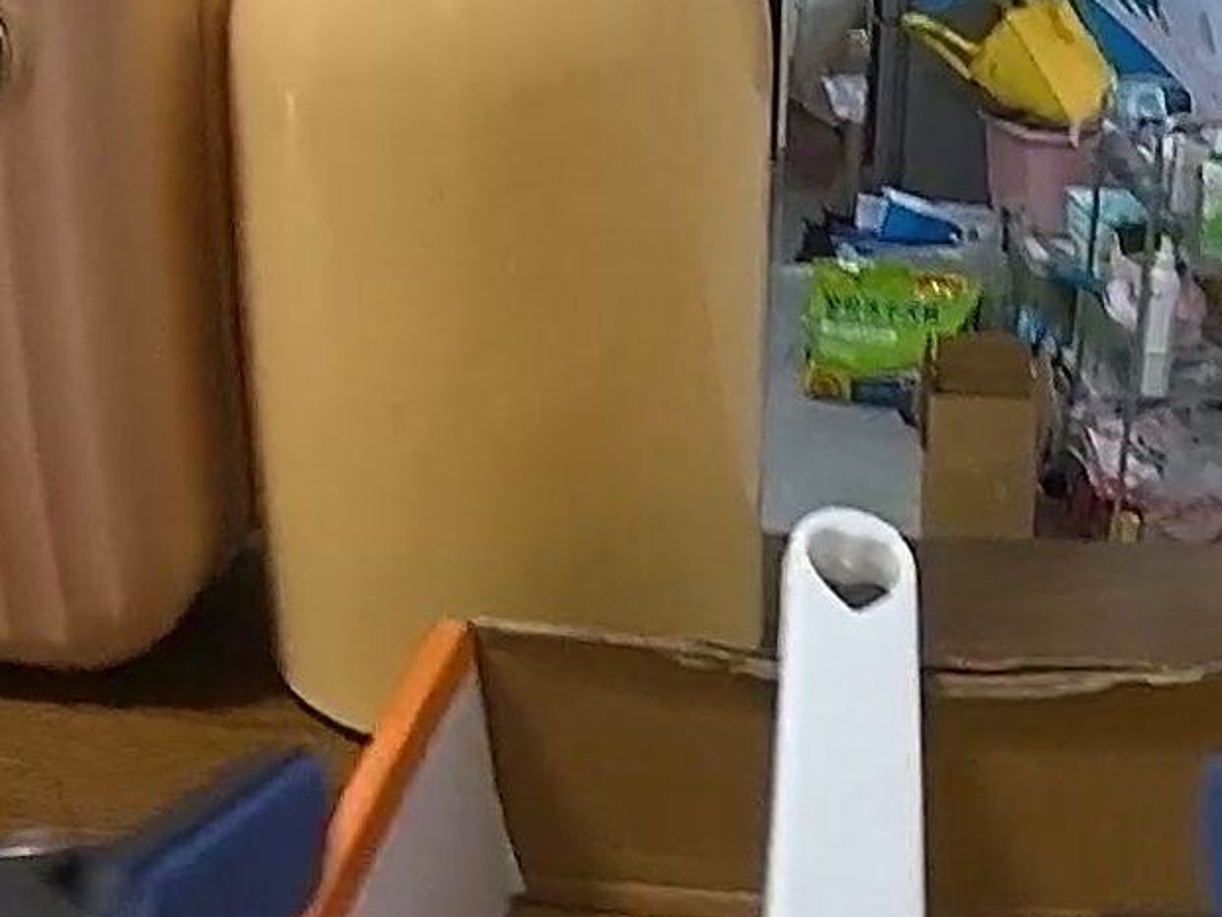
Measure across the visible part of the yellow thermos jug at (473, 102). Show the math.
True size ≈ 13.5 cm
Edges: (231, 69), (773, 143)
Size in the image = sqrt((773 - 231)^2 + (143 - 69)^2) = 547 px
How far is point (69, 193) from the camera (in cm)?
31.7
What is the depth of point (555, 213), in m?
0.329
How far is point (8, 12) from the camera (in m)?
0.300
